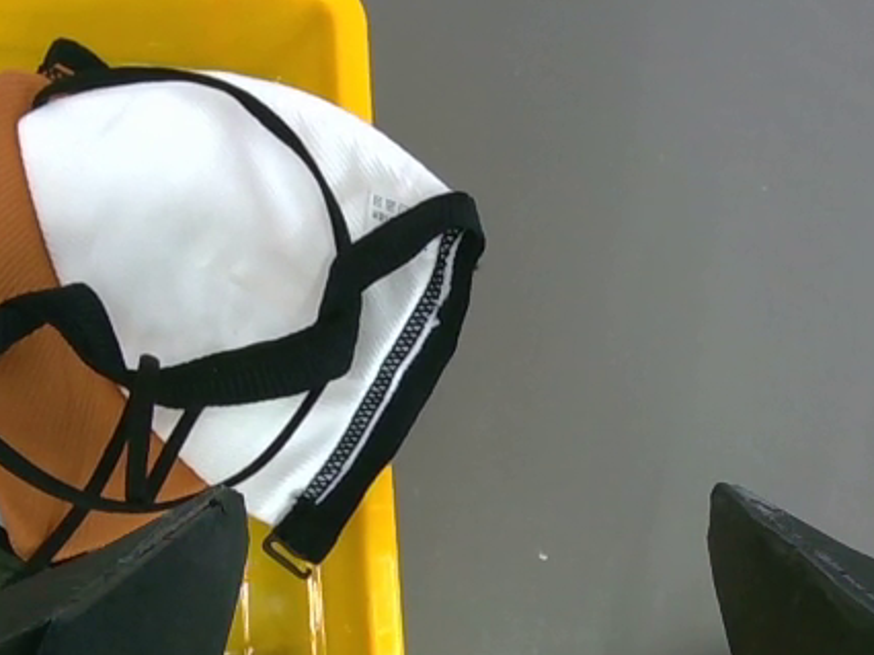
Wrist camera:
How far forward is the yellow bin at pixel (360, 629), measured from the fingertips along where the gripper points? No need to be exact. 4 centimeters
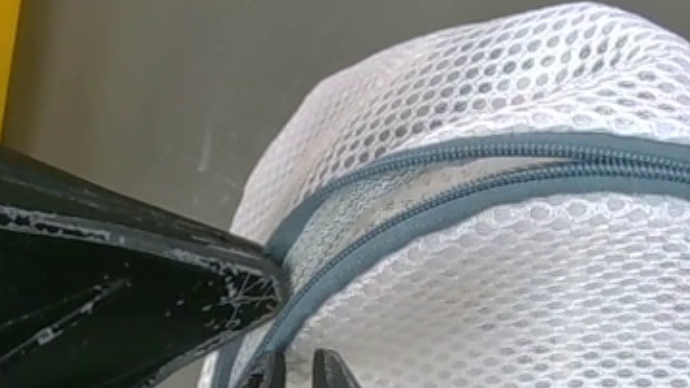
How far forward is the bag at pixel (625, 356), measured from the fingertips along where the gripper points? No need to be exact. 1 centimeter
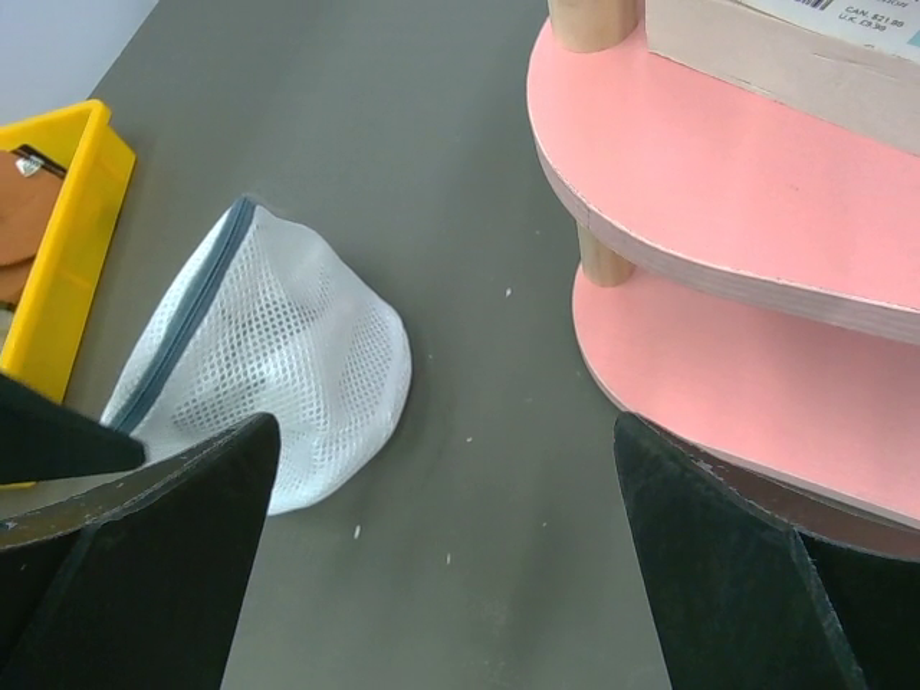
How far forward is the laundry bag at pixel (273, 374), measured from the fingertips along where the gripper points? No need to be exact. 10 centimeters
